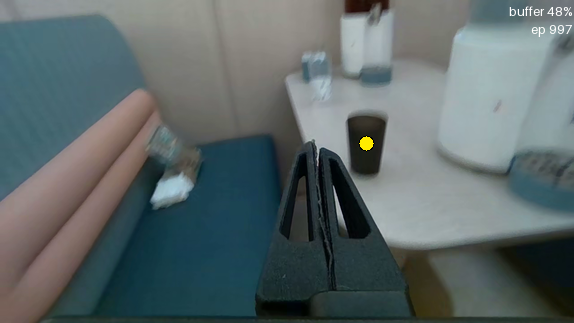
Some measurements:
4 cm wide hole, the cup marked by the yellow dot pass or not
No
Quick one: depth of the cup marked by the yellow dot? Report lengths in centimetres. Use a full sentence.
In this image, the depth of the cup marked by the yellow dot is roughly 54.8 cm.
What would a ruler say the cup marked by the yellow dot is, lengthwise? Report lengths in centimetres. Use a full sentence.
A ruler laid along the cup marked by the yellow dot would read about 12.9 cm.
